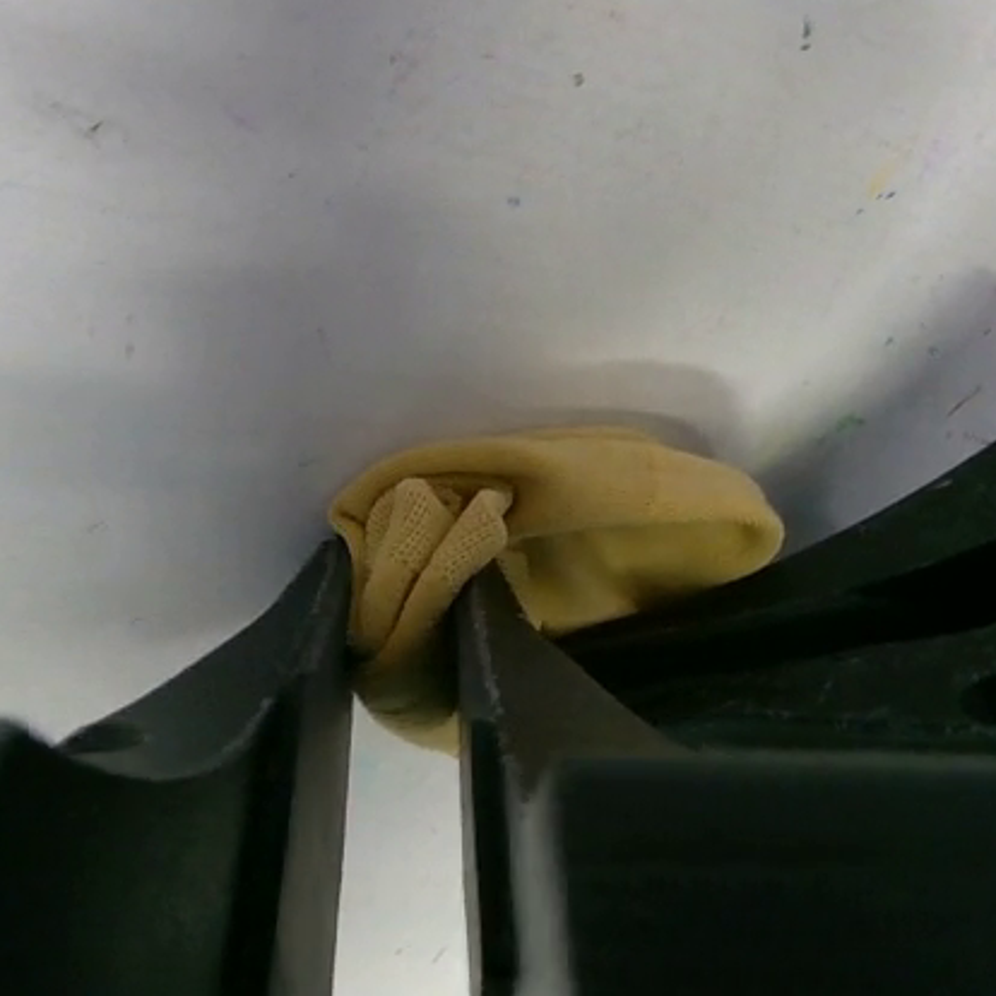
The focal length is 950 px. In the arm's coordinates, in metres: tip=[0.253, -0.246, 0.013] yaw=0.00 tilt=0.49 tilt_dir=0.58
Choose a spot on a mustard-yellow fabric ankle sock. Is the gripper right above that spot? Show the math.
Mustard-yellow fabric ankle sock: pixel (605, 520)
Spot straight below the gripper: (394, 536)
Gap right in the image ≈ 0.026 m
Gap up in the image ≈ 0.010 m
Image right, in the arm's axes = (cos(yaw), sin(yaw)) = (cos(0.00), sin(0.00)) = (1.000, 0.000)
Image up, in the arm's axes = (-sin(yaw), cos(yaw)) = (0.000, 1.000)
Move = gap right × image right + gap up × image up = 0.026 × (1.000, 0.000) + 0.010 × (0.000, 1.000) = (0.026, 0.010) m
New position = tip + move = (0.253, -0.246) + (0.026, 0.010) = (0.279, -0.236) m
Length of the move = √(0.026² + 0.010²) = 0.028 m
Lined up (within 0.02 m)? 0.028 ≥ 0.02, so no
